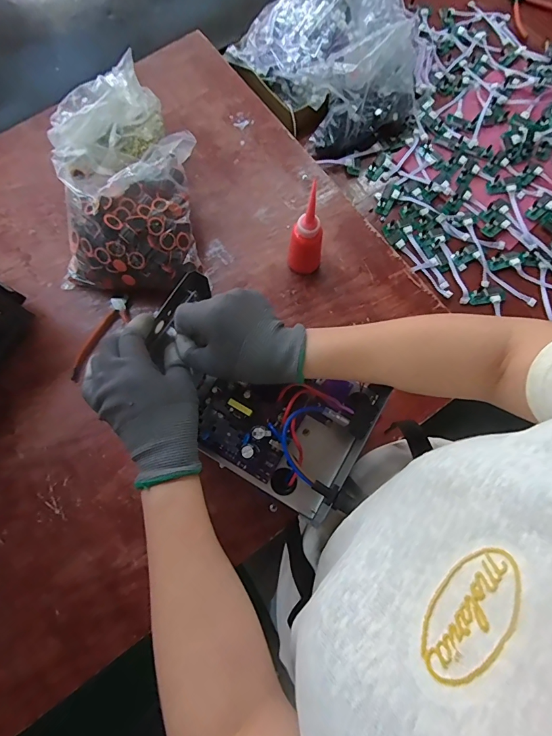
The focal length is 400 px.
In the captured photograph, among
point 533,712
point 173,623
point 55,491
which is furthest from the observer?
point 55,491

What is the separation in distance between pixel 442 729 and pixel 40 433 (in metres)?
0.547

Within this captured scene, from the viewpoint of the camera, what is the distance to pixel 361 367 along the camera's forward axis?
0.351 metres

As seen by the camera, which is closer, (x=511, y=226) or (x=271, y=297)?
(x=271, y=297)

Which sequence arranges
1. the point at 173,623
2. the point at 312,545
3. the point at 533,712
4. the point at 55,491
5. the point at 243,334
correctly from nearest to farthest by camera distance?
the point at 533,712 < the point at 173,623 < the point at 243,334 < the point at 312,545 < the point at 55,491

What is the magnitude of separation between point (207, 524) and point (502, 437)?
0.728 ft

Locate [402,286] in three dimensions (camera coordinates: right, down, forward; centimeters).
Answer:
(18.9, -12.1, 59.8)

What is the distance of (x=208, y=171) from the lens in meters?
0.652

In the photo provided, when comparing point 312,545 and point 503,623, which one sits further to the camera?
point 312,545

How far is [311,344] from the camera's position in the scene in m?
0.353

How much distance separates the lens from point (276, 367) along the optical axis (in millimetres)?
348

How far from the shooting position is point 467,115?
77.6 centimetres

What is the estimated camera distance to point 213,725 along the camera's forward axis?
9.71 inches

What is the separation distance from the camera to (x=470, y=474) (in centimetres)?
22.9

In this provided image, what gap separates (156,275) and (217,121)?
0.323 metres

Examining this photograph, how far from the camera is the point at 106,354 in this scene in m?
0.337

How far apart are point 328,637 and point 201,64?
0.856m

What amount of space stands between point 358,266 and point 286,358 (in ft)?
1.058

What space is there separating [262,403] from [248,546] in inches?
8.08

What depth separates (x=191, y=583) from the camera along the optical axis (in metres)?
0.287

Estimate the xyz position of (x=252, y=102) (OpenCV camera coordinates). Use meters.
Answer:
(-0.041, -0.452, 0.681)

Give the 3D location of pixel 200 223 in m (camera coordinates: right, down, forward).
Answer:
(-0.120, -0.228, 0.630)

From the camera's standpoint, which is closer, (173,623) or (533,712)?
(533,712)
